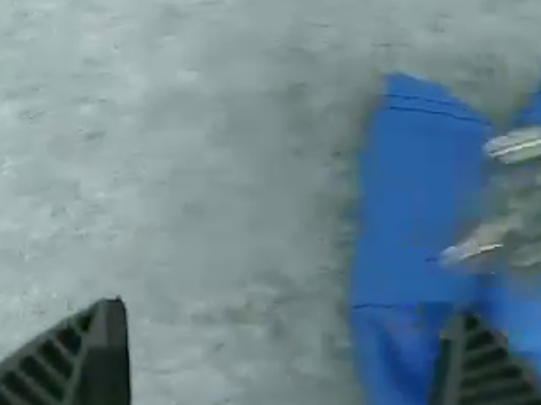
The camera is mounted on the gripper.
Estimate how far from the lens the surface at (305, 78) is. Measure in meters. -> ~0.344 m
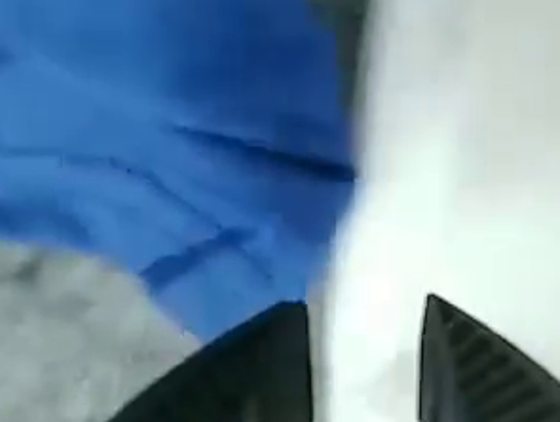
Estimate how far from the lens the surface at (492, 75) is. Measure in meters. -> ~0.149 m
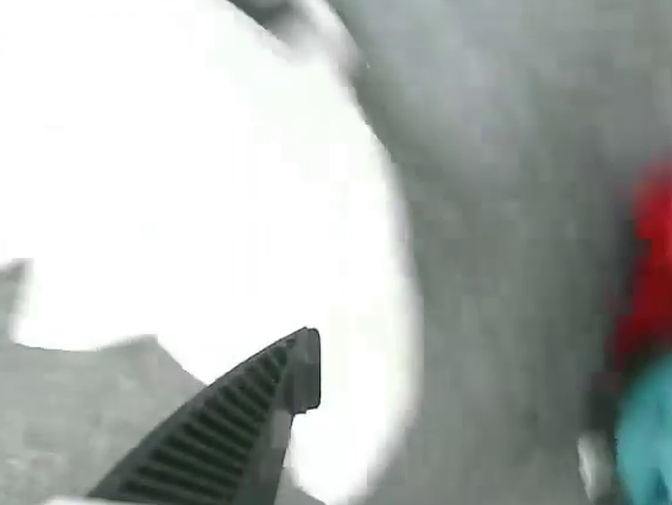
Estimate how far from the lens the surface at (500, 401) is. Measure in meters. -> ~0.232 m
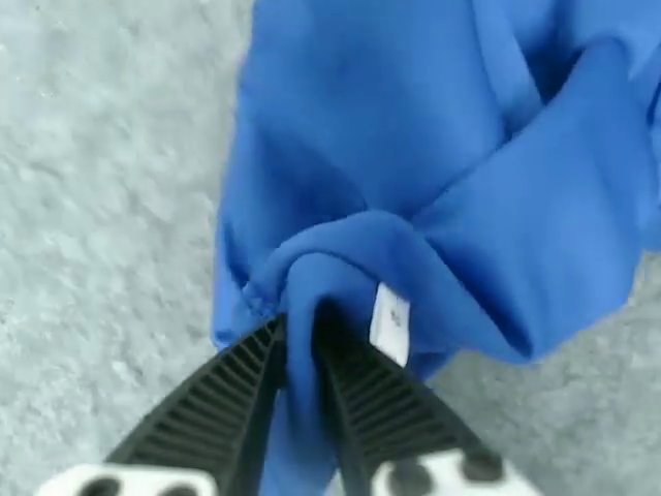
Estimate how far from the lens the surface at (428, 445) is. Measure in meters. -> ~0.082 m
